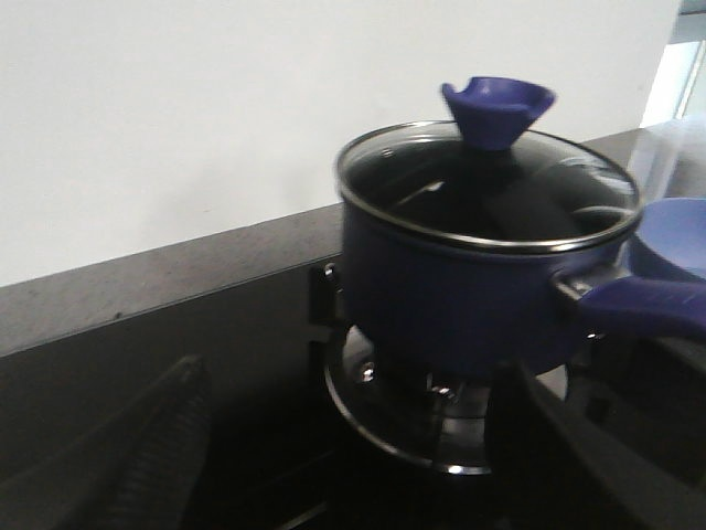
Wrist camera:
Estimate the distance between the camera and the spot at [265, 511]. Report lengths in m. Number only.
Answer:
0.289
How far is the spot at [137, 321] from me, looking through this camera? Report lengths in m. Number only.
Answer:
0.420
Seen from the camera, which is farther off, the spot at [9, 182] or the spot at [221, 183]?
Answer:
spot at [221, 183]
How far from the camera would you say the spot at [525, 346] is? Report lengths in m. Number only.
Answer:
0.271
Which lies at a shorter distance from the camera: the spot at [576, 394] or the spot at [303, 173]?
Answer:
spot at [576, 394]
